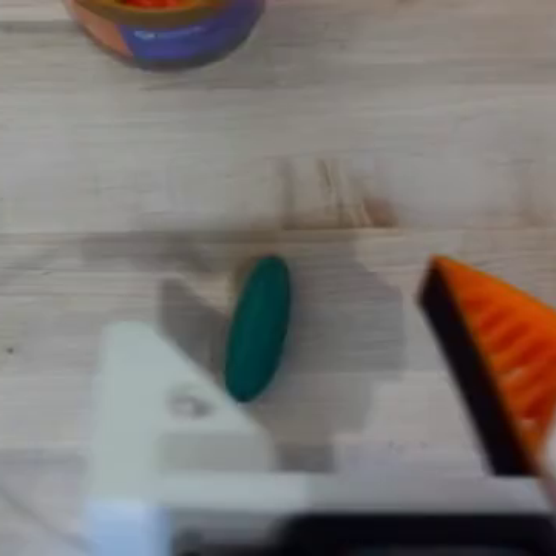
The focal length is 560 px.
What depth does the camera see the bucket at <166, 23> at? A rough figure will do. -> The depth is 32 cm.
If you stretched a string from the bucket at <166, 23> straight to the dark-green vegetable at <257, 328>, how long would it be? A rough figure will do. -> They're about 18 cm apart.
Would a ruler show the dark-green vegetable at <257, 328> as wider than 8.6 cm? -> No.
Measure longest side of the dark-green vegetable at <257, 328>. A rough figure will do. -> Best guess, 9 cm.
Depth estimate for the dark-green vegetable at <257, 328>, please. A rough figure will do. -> I'd estimate 34 cm.
